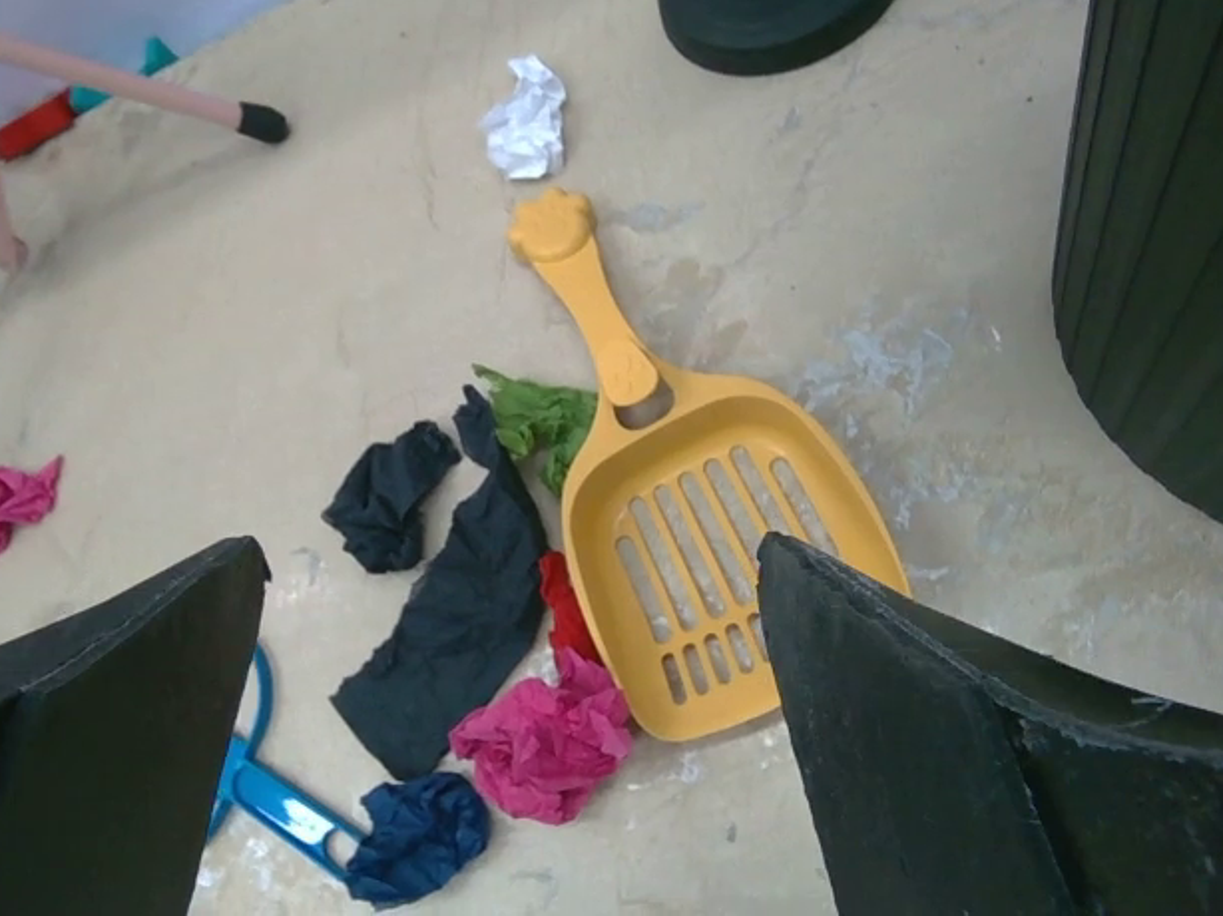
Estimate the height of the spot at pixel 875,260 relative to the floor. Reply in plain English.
It's 0.0 cm up.
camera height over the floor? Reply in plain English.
The camera is at 32.4 cm.
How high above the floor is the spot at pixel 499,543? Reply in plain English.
It's 1.8 cm up.
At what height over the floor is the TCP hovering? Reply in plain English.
The tips are 18.8 cm up.
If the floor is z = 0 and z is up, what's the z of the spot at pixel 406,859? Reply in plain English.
Its height is 1.7 cm.
